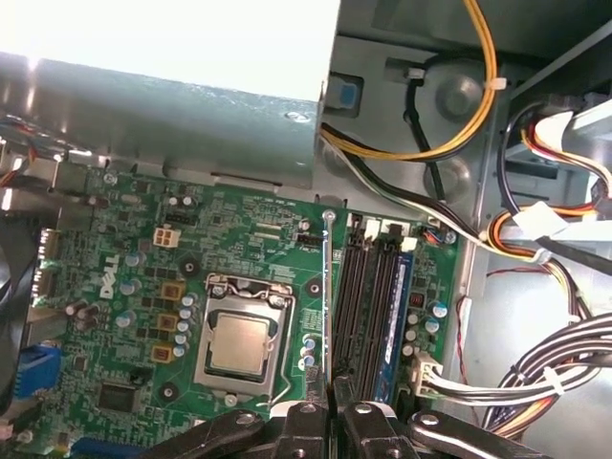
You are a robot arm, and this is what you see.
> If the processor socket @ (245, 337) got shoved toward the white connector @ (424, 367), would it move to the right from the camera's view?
yes
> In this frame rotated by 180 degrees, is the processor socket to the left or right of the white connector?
right
